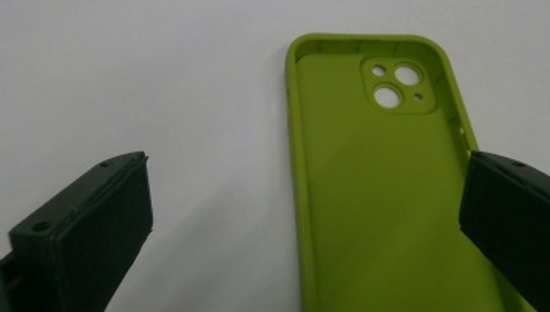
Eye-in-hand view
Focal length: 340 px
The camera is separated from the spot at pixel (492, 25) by 0.183 m.
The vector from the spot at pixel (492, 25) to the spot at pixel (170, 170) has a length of 0.187 m.
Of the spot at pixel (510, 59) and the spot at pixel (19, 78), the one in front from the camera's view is the spot at pixel (19, 78).
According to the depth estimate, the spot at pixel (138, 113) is 0.145 m from the camera.
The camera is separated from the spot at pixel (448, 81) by 0.153 m.
